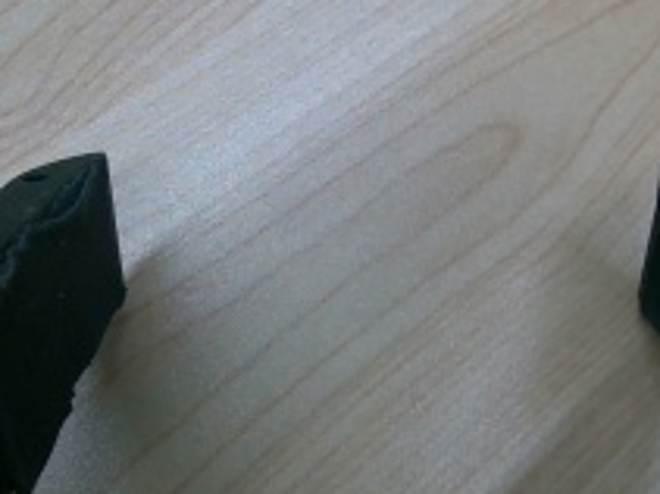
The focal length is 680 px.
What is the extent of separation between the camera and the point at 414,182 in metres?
0.107

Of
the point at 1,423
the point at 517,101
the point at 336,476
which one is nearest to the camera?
the point at 1,423

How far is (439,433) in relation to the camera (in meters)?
0.094

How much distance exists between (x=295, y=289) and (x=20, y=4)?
7.3 centimetres

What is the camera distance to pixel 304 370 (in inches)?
3.80

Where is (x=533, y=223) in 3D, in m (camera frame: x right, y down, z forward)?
(0.031, -0.004, 0.104)

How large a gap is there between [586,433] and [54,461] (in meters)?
0.072

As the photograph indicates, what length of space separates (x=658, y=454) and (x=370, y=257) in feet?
0.157

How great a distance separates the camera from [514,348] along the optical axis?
3.84 inches

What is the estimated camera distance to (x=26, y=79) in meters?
0.114

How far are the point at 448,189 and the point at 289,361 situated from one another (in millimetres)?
36

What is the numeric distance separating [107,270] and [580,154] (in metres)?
0.075

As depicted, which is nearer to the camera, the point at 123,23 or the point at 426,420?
the point at 426,420

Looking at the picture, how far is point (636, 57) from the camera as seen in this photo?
0.116 meters

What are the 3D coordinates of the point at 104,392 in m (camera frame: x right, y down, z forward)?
(-0.031, 0.020, 0.096)

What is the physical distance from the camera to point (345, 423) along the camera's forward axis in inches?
3.70

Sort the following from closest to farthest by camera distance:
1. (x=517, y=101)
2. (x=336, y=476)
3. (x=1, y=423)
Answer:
1. (x=1, y=423)
2. (x=336, y=476)
3. (x=517, y=101)

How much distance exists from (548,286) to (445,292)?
0.051 ft

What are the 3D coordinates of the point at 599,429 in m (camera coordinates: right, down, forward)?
(0.037, 0.025, 0.094)

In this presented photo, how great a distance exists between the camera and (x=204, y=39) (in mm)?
117

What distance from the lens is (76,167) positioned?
86 millimetres

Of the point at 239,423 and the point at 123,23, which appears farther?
the point at 123,23

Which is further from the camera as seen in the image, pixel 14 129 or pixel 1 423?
pixel 14 129
